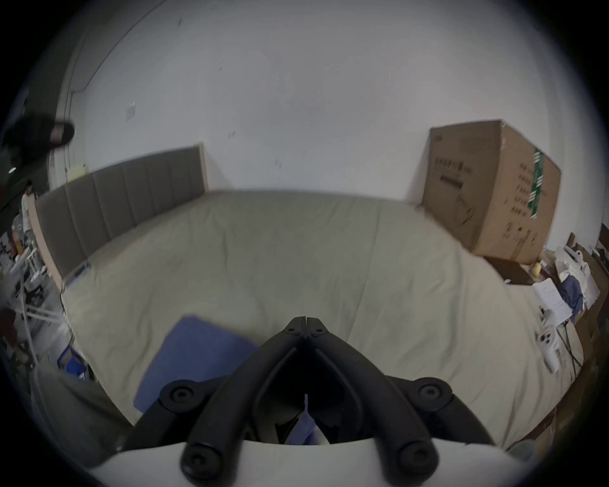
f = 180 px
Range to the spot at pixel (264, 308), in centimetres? 30.2 cm
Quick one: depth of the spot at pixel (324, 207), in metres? 0.801 m
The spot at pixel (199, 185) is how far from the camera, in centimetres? 112.0 cm
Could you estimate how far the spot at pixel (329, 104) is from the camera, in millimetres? 828 mm
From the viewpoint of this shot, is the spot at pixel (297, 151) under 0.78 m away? no
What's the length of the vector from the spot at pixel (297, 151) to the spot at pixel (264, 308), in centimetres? 97.4 cm
